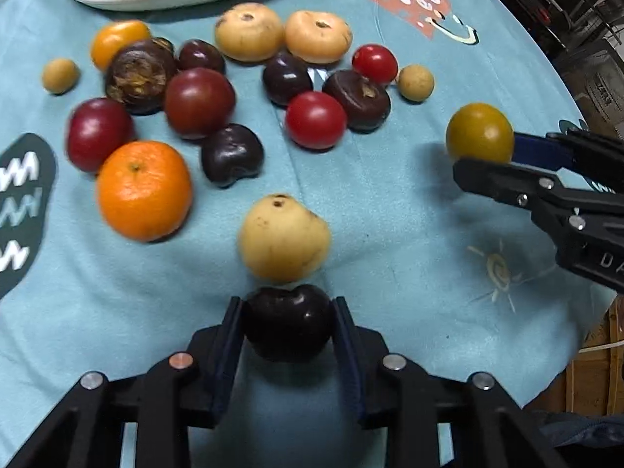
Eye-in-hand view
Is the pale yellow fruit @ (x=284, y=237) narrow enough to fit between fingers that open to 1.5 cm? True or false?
false
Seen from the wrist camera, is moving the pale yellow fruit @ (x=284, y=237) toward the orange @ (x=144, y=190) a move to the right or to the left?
left
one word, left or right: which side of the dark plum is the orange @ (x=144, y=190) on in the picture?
left
